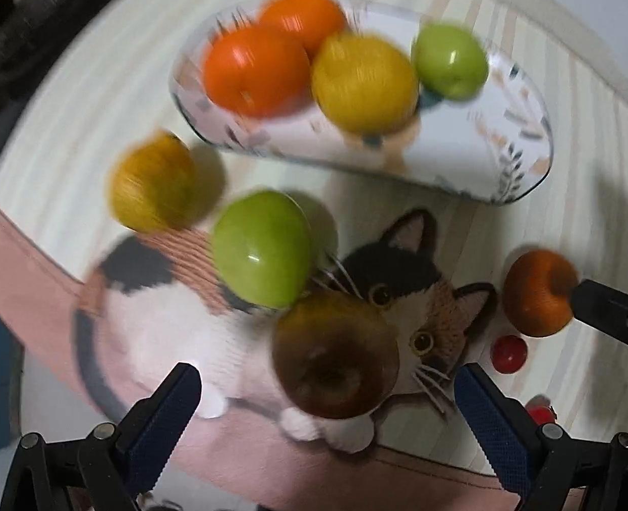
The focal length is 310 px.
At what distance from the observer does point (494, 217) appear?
0.192 metres

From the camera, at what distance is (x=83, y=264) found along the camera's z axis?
186mm

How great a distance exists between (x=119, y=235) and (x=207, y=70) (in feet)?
0.412

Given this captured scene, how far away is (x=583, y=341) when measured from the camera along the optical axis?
0.590 ft

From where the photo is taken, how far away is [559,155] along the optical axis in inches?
7.97

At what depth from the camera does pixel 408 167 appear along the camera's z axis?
0.588 ft

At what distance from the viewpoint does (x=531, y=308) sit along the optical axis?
5.66 inches

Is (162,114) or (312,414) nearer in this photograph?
(312,414)

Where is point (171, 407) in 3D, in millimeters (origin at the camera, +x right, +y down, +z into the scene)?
(-45, 47, 81)

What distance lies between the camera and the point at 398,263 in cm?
18.7

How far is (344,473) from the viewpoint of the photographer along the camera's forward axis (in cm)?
16.8

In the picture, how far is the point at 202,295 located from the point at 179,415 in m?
0.104

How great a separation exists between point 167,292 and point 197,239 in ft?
0.129

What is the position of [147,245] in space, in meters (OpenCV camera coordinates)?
(-0.113, -0.008, 0.188)

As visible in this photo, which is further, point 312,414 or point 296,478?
point 296,478

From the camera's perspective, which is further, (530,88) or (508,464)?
(530,88)

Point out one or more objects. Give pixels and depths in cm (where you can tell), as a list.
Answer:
- lone orange (538, 293): 14.1 cm
- cat mat (158, 305): 18.3 cm
- striped counter (602, 235)
- plate (521, 154): 18.4 cm

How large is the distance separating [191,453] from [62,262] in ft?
0.574
